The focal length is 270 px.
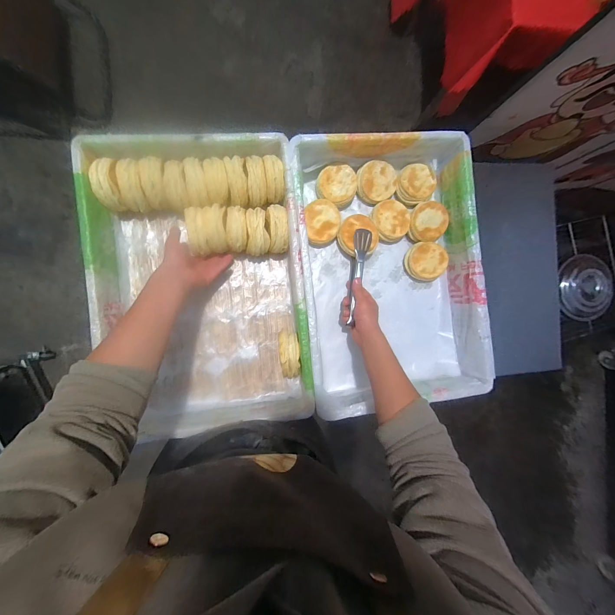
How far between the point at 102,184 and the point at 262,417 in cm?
55.4

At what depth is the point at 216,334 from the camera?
65.6 cm

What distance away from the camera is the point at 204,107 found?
4.945 feet

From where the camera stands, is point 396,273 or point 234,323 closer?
point 234,323

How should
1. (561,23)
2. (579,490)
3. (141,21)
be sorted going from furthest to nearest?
(579,490) → (141,21) → (561,23)

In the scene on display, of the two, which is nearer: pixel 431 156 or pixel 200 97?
pixel 431 156

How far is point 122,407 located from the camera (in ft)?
1.21

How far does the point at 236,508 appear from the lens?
0.807 feet

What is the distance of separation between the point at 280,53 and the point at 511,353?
5.889 feet

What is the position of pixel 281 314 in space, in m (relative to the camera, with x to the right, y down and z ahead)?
(-0.064, 0.017, 0.675)

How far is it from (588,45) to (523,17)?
24.00 inches

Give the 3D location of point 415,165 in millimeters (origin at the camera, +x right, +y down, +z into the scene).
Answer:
(276, -363, 702)

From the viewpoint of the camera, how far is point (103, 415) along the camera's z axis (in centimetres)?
33.6

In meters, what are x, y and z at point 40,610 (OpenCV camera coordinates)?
(-0.156, 0.177, 0.161)

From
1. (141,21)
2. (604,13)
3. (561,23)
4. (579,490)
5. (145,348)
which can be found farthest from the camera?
(579,490)

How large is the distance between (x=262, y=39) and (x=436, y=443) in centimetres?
194.5

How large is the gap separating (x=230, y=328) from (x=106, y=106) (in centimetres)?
158.6

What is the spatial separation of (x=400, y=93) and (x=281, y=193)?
5.010ft

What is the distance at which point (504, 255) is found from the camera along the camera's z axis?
2.929ft

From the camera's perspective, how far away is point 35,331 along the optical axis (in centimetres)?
141.3

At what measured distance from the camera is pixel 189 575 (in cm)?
19.5

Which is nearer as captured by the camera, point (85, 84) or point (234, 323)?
point (234, 323)

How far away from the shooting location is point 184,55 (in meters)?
1.44
